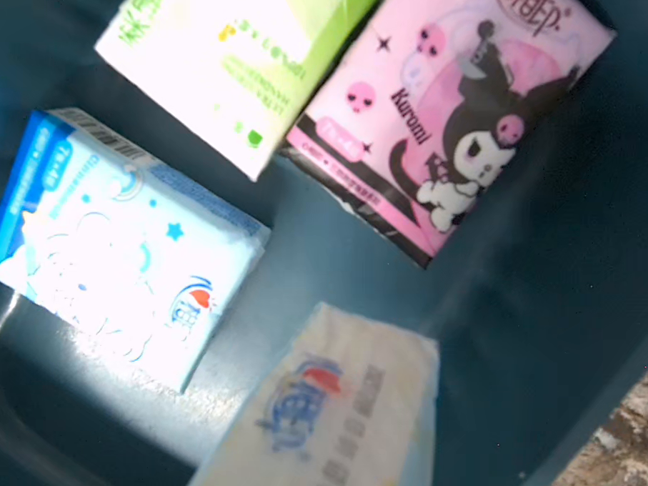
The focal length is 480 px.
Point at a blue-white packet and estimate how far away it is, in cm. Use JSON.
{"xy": [117, 241], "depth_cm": 13.9}
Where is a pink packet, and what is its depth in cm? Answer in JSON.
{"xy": [479, 42], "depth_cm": 11.7}
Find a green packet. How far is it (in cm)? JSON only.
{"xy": [227, 33], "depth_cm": 12.0}
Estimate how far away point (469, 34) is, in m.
0.116
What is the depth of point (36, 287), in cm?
14.6
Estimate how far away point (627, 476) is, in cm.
17.7
